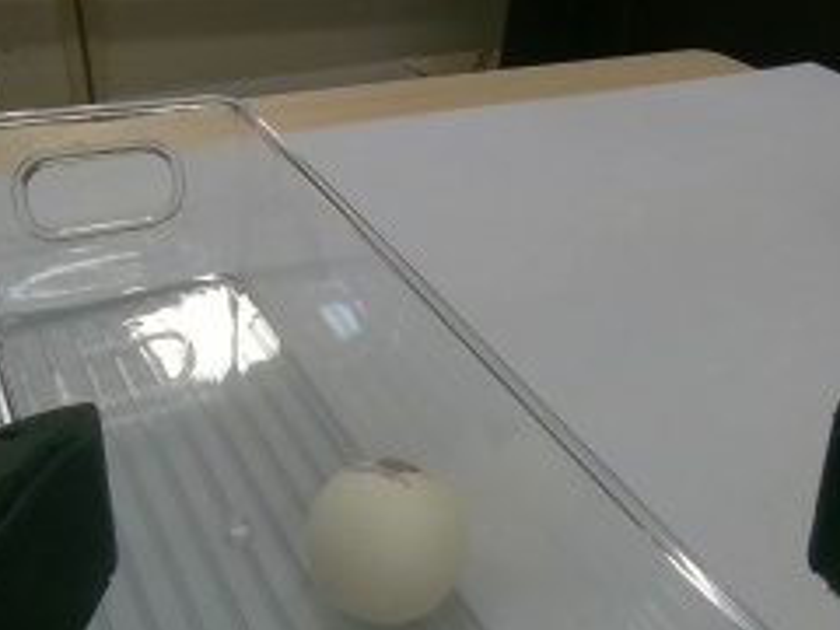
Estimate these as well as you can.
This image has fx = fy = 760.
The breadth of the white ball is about 4 cm.
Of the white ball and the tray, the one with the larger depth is the tray.
